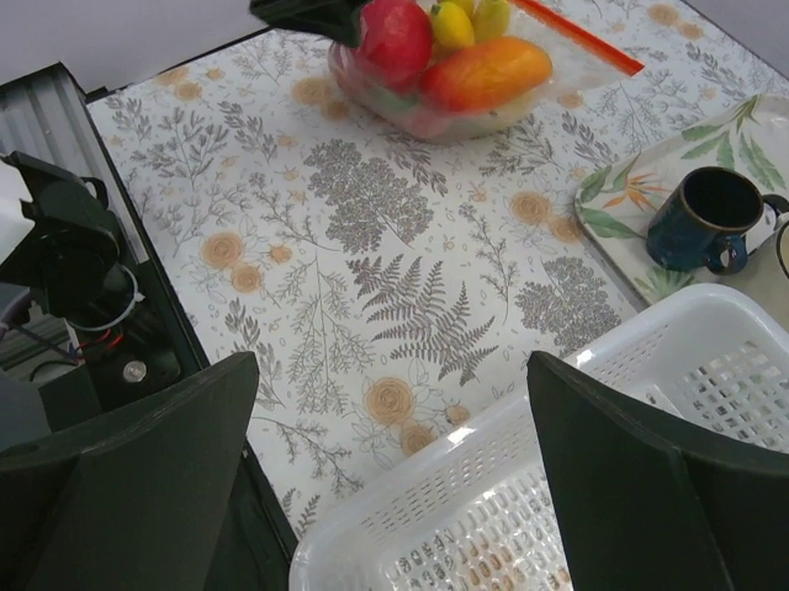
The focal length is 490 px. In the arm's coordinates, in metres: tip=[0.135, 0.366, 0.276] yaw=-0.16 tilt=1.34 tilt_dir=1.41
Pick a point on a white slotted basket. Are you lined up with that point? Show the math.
White slotted basket: pixel (459, 517)
Where the gripper would land if lowered straight down: (397, 471)
Offset right in the image: about 0.047 m
Offset up in the image: about -0.034 m
Image right, in the arm's axes = (cos(yaw), sin(yaw)) = (cos(-0.16), sin(-0.16)) = (0.987, -0.159)
Image up, in the arm's axes = (-sin(yaw), cos(yaw)) = (0.159, 0.987)
Move = offset right * image right + offset up * image up = 0.047 * (0.987, -0.159) + (-0.034) * (0.159, 0.987) = (0.041, -0.041) m
Goal = tip + move = (0.135, 0.366) + (0.041, -0.041) = (0.176, 0.325) m
Length of the move = sqrt(0.041^2 + (-0.041)^2) = 0.058 m
Lined up (within 0.02 m)? 0.058 >= 0.02, so no
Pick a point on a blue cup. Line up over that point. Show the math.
Blue cup: pixel (703, 222)
Where the gripper would land if lowered straight down: (397, 471)
Offset right in the image: about 0.239 m
Offset up in the image: about 0.172 m
Image right, in the arm's axes = (cos(yaw), sin(yaw)) = (cos(-0.16), sin(-0.16)) = (0.987, -0.159)
Image up, in the arm's axes = (-sin(yaw), cos(yaw)) = (0.159, 0.987)
Move = offset right * image right + offset up * image up = 0.239 * (0.987, -0.159) + 0.172 * (0.159, 0.987) = (0.263, 0.132) m
Goal = tip + move = (0.135, 0.366) + (0.263, 0.132) = (0.398, 0.498) m
Length of the move = sqrt(0.263^2 + 0.132^2) = 0.294 m
Lined up before the move (within 0.02 m)? 0.294 >= 0.02, so no
